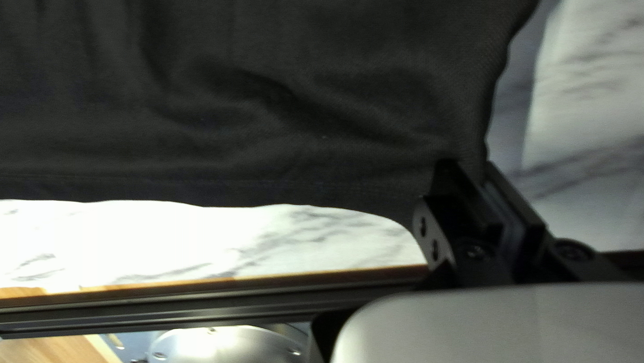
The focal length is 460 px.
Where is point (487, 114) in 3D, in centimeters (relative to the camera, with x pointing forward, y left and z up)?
(18.2, -6.1, 2.5)

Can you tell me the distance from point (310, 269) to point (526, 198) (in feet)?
0.377

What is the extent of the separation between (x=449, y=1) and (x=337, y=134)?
2.39 inches

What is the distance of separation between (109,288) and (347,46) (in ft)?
0.714

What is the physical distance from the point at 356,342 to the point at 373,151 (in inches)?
4.75

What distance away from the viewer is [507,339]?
0.074 m

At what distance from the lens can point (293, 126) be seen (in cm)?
18.3

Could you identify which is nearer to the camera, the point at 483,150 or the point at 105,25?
the point at 105,25

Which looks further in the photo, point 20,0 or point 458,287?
point 20,0

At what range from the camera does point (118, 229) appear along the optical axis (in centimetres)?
24.2

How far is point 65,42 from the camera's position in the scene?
166mm

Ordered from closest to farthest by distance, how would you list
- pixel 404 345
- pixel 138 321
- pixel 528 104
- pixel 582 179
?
pixel 404 345, pixel 528 104, pixel 582 179, pixel 138 321

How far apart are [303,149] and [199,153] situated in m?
0.045

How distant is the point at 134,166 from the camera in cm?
19.6

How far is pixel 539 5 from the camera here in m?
0.164

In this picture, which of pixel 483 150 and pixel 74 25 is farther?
pixel 483 150

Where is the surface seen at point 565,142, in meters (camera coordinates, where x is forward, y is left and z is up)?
(0.204, -0.100, 0.016)

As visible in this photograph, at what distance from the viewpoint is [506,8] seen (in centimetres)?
15.8

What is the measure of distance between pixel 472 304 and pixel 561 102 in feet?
0.455

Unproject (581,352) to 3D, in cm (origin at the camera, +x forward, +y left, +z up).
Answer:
(7.2, -3.8, -2.5)

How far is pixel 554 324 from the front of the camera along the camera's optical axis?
0.252 feet

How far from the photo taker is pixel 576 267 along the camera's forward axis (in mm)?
113

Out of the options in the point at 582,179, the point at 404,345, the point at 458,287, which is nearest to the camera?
the point at 404,345
